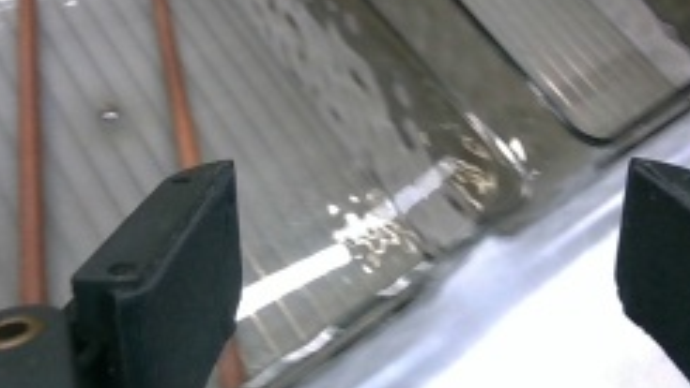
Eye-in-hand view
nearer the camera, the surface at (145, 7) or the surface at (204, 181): The surface at (204, 181).
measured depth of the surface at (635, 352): 236 mm.
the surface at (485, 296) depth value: 237 mm.
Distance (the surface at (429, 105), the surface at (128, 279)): 141 mm.
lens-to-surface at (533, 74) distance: 296 mm.
